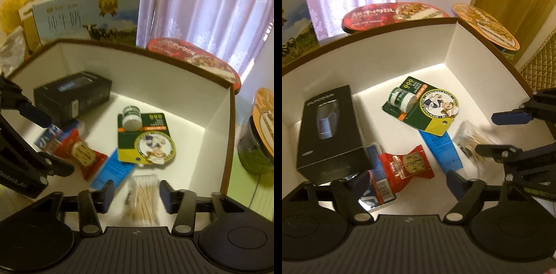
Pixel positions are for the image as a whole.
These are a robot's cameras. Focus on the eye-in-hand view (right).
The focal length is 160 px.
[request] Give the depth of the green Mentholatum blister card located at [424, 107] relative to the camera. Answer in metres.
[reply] About 0.252 metres
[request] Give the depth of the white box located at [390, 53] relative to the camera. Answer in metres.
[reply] About 0.217 metres
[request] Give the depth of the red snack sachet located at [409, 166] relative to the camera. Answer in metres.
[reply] About 0.196 metres
